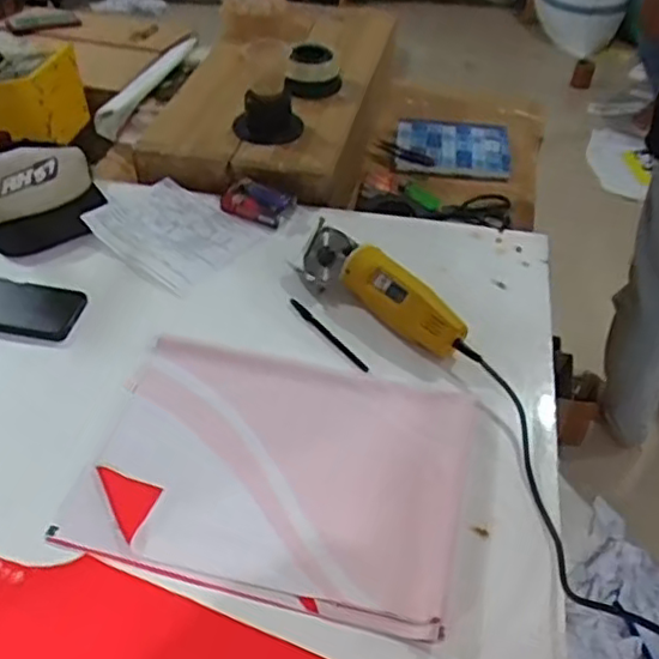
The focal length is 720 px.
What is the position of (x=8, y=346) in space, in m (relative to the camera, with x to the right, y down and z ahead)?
(-0.371, 0.020, 0.834)

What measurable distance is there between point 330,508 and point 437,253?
1.526 feet

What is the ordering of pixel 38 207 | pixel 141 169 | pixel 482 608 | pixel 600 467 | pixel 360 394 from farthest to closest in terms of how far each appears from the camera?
pixel 600 467 → pixel 141 169 → pixel 38 207 → pixel 360 394 → pixel 482 608

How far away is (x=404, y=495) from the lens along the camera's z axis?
27.12 inches

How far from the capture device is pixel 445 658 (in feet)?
1.95

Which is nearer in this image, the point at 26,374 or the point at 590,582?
the point at 26,374

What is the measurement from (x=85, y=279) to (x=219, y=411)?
0.31m

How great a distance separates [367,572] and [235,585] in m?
0.12

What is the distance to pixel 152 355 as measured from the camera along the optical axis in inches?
31.99

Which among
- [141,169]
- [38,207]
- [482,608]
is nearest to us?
[482,608]

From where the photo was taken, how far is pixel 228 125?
1.11 metres

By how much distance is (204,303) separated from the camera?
0.91 m

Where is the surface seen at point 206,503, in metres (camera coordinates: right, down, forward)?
(-0.116, 0.165, 0.681)

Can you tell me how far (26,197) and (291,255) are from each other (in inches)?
14.64

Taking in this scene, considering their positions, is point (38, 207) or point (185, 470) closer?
point (185, 470)

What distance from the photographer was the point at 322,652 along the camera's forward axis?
0.60m

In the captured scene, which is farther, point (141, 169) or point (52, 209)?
point (141, 169)

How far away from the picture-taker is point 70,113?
3.790 feet

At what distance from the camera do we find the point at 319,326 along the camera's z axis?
86.8 centimetres

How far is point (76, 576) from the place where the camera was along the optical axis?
25.23 inches

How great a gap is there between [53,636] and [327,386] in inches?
13.86

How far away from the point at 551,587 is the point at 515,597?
3.4cm

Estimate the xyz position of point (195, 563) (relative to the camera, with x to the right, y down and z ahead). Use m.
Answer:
(-0.121, 0.211, 0.648)
